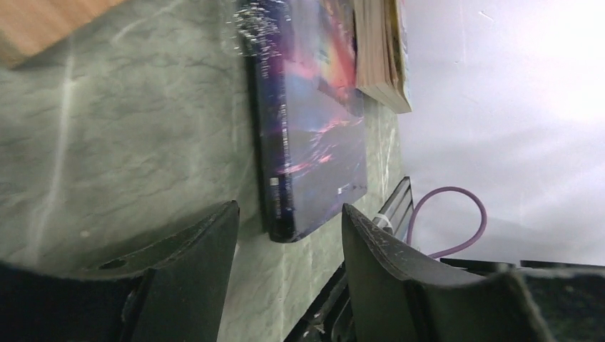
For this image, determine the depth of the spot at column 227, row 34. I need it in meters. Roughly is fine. about 0.16 m
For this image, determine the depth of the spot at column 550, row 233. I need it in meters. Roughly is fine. about 0.46 m
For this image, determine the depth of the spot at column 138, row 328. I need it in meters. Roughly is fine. about 0.06 m
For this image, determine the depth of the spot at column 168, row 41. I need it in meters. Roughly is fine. about 0.13 m
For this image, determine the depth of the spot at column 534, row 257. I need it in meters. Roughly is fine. about 0.48 m
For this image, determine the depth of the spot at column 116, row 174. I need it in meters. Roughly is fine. about 0.11 m
